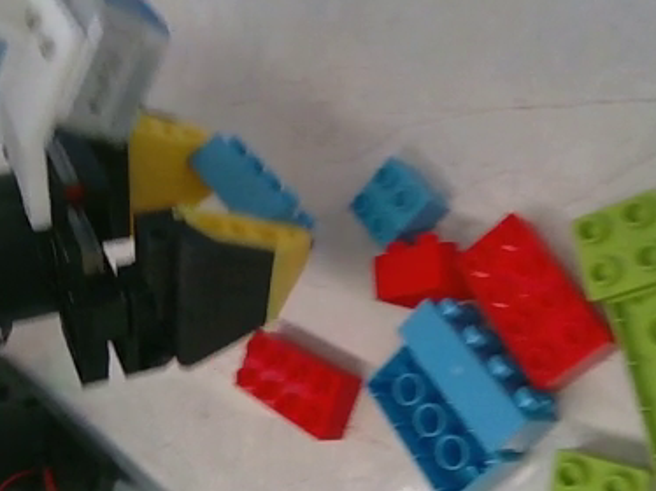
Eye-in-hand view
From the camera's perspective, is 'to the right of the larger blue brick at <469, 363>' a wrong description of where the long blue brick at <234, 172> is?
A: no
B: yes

B: yes

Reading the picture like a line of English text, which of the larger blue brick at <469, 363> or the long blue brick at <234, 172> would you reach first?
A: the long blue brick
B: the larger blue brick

A: the long blue brick

